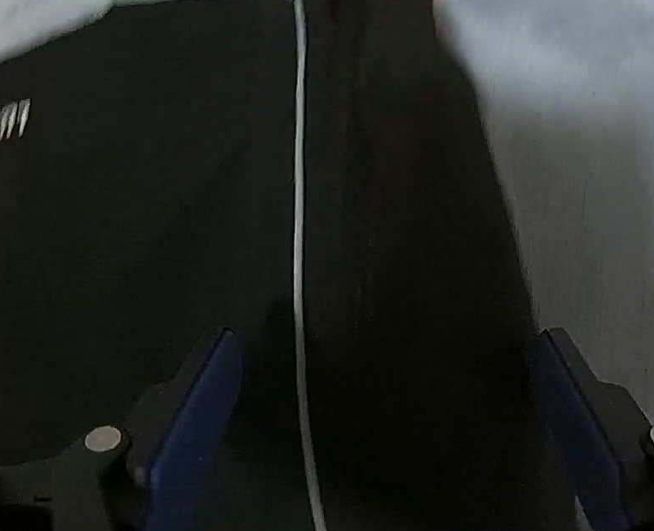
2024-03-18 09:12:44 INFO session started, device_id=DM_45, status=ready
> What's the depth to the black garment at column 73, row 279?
19.2 centimeters
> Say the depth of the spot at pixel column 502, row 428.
13.7 centimeters
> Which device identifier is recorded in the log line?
The recorded device identifier is DM_45.
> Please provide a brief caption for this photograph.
Gripper poised above dark fabric
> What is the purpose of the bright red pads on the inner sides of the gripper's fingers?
The pads are blue, not red.
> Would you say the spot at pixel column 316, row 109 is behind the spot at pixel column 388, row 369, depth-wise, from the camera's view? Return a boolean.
True
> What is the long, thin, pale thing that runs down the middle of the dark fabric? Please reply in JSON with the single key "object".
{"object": "light grey piping or cord"}
